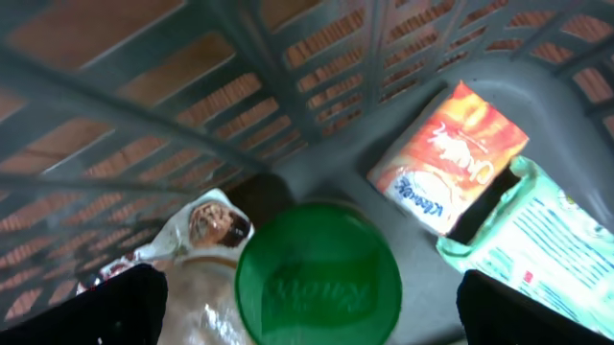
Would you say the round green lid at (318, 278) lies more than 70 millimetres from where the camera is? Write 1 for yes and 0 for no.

1

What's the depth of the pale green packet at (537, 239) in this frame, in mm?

The pale green packet at (537, 239) lies at roughly 161 millimetres from the camera.

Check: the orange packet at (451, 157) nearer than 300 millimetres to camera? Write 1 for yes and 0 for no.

1

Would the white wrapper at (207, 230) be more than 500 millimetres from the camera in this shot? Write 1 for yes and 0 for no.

0

